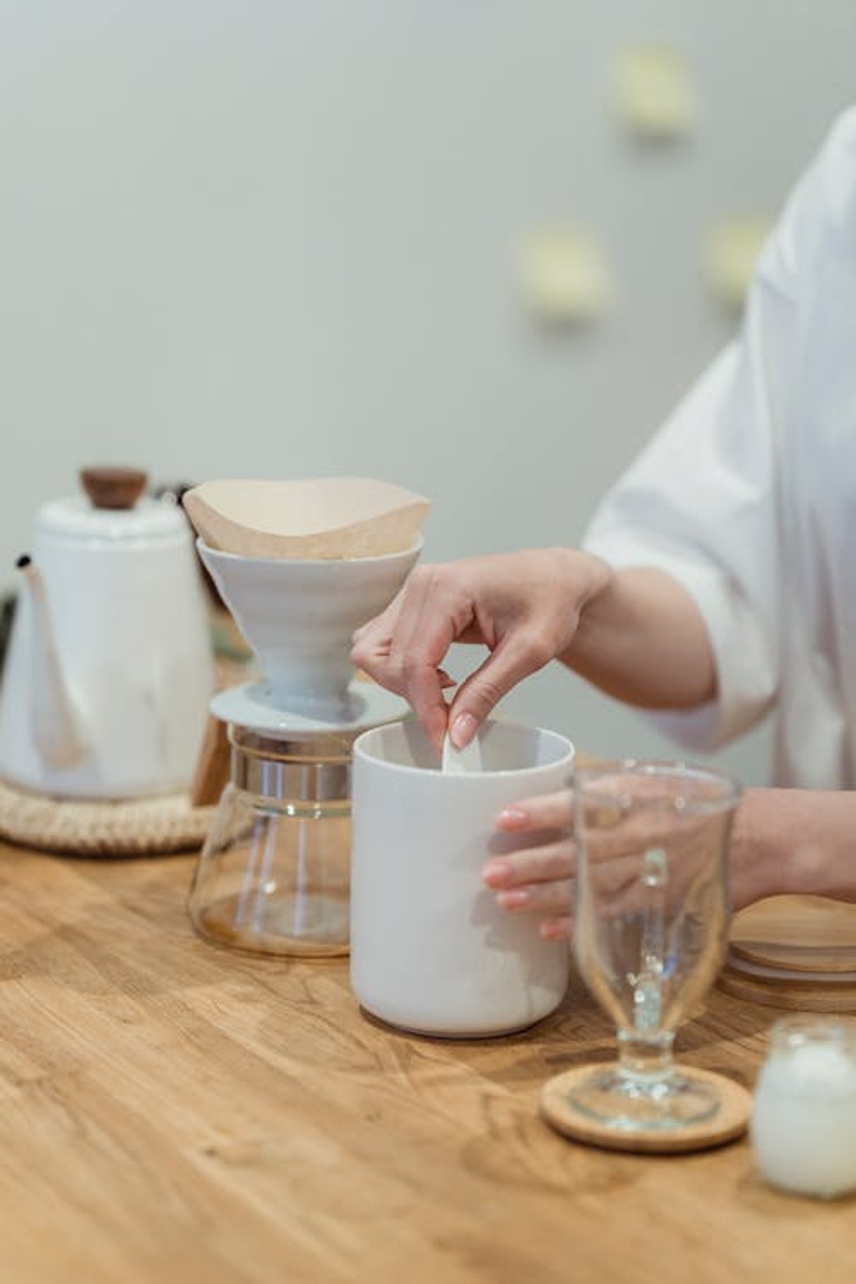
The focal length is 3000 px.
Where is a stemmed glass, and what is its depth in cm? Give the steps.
Position in the image: (651, 928)
Edge pixels: (644, 1130), (654, 764)
Size in the image = sqrt((654 - 644)^2 + (1130 - 764)^2) = 366 px
True size ≈ 15.7 cm
Depth = focal length * true size / size in the image = 3000 * 15.7 / 366 = 128.7 cm
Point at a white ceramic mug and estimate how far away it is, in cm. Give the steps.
Position in the image: (444, 889)
Edge pixels: (413, 725), (454, 1036)
Size in the image = sqrt((454 - 413)^2 + (1036 - 725)^2) = 314 px
True size ≈ 14.5 cm
Depth = focal length * true size / size in the image = 3000 * 14.5 / 314 = 138.5 cm
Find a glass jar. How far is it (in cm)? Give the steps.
Position in the image: (279, 848)
Edge pixels: (264, 952), (302, 733)
Size in the image = sqrt((302 - 264)^2 + (952 - 733)^2) = 222 px
True size ≈ 11.4 cm
Depth = focal length * true size / size in the image = 3000 * 11.4 / 222 = 154.1 cm
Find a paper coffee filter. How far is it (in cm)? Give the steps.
Position in the image: (307, 517)
Edge pixels: (187, 514), (423, 519)
Size in the image = sqrt((423 - 187)^2 + (519 - 514)^2) = 236 px
True size ≈ 12.1 cm
Depth = focal length * true size / size in the image = 3000 * 12.1 / 236 = 153.8 cm
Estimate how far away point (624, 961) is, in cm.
128.5
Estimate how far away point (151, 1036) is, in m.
1.403
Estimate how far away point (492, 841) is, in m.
1.371
